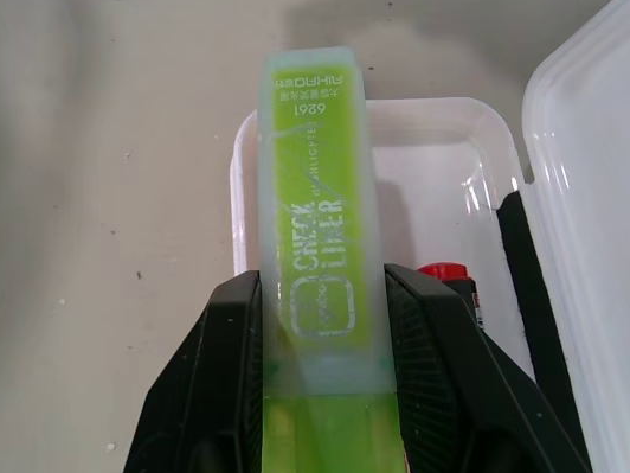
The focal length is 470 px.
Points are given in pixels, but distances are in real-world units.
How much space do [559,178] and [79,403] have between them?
17.3 cm

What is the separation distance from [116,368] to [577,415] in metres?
0.15

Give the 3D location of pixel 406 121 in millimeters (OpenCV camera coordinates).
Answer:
(35, -44, 183)

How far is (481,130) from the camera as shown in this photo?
18.3 centimetres

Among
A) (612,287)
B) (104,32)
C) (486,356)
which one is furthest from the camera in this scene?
(104,32)

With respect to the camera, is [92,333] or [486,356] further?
[92,333]

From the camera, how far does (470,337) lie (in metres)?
0.07

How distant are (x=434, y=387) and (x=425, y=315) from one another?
0.01 metres

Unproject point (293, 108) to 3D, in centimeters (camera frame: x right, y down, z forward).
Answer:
(-0.5, -2.9, 10.6)

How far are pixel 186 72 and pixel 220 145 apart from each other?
37 millimetres

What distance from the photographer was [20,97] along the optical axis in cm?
17.4

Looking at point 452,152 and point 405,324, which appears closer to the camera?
point 405,324

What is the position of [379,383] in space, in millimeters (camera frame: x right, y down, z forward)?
(12, 27, 87)

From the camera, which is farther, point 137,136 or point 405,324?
point 137,136

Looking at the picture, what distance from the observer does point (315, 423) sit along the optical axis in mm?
85

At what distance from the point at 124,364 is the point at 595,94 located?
17.0 centimetres

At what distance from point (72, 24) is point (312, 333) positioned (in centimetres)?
17.7

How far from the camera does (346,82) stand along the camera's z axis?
0.360ft

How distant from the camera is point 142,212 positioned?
16.5 cm

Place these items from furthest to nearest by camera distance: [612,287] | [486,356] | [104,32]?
[104,32], [612,287], [486,356]

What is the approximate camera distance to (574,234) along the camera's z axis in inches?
6.12

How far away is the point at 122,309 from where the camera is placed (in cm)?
15.4

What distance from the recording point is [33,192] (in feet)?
0.54
